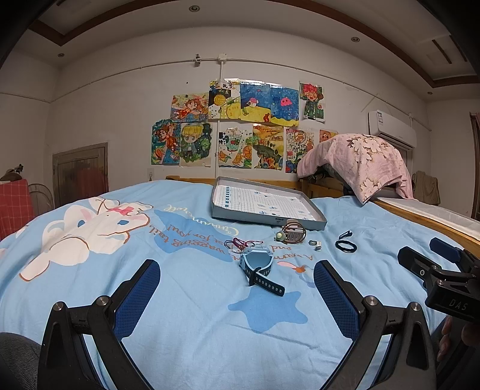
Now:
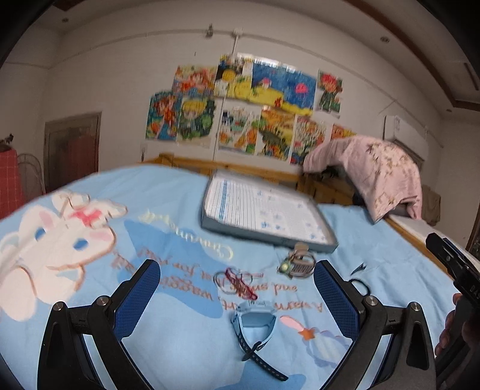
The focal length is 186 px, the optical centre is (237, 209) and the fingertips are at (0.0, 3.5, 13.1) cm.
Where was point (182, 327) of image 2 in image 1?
[202, 262]
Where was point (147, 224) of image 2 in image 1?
[171, 212]
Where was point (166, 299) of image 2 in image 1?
[189, 250]
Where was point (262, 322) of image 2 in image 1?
[263, 263]
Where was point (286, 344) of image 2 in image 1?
[282, 276]
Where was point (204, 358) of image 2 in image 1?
[220, 281]
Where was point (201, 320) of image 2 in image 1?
[216, 261]
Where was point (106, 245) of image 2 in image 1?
[143, 222]
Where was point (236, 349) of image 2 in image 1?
[244, 280]
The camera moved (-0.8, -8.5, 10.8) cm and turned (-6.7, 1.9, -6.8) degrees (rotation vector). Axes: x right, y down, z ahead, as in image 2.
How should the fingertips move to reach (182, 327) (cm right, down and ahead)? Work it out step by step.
In image 1: (202, 262)
Lens distortion: too large to triangulate
Depth ≈ 16.8 cm
Right of the camera ≈ -6.0 cm
Down from the camera ≈ 13.0 cm
Offset = (right, down, depth) - fingertips = (-6.0, 13.0, 16.8) - (0.0, 3.5, 13.1) = (-6.0, 9.5, 3.7) cm
If I closed now, would that point be between the fingertips? no
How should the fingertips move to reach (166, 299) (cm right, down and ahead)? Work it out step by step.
In image 1: (189, 250)
Lens distortion: too large to triangulate
Depth ≈ 19.5 cm
Right of the camera ≈ -8.7 cm
Down from the camera ≈ 10.9 cm
Offset = (right, down, depth) - fingertips = (-8.7, 10.9, 19.5) - (0.0, 3.5, 13.1) = (-8.7, 7.4, 6.4) cm
If I closed now, would that point be between the fingertips? no
